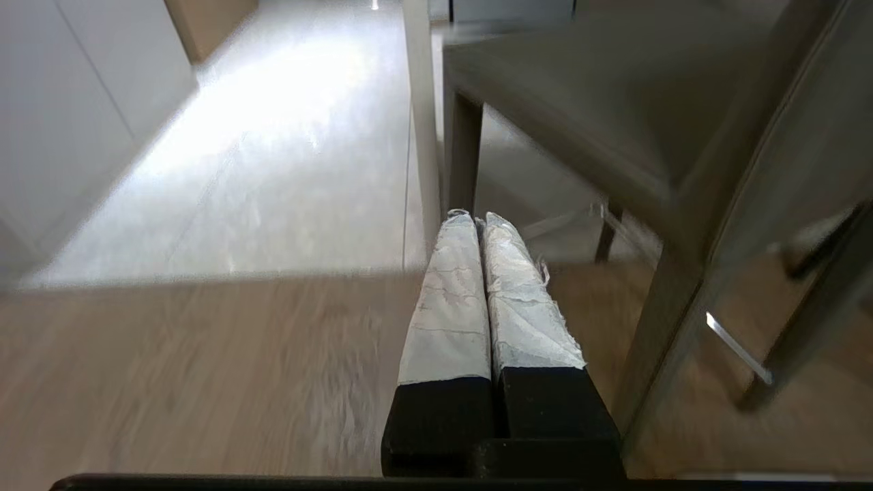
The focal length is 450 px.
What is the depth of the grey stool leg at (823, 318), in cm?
56.2
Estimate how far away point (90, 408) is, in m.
0.828
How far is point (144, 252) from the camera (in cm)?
112.3
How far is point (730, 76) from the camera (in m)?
0.440
